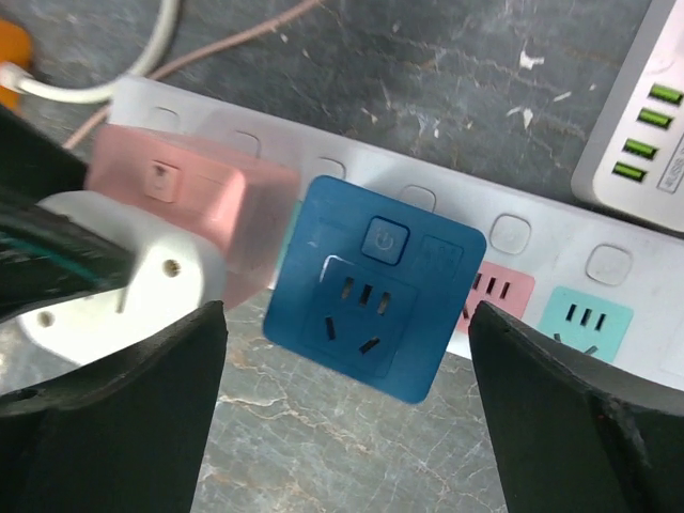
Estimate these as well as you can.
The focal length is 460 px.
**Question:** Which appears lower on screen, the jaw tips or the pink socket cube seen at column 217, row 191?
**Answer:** the jaw tips

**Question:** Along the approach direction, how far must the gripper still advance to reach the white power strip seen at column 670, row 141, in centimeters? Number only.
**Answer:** 6.8

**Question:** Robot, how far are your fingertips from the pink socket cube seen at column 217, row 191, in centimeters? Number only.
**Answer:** 5.9

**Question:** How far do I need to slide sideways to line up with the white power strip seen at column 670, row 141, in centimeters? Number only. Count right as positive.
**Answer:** 12.7

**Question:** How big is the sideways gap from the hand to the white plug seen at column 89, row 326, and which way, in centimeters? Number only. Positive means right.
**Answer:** -8.7

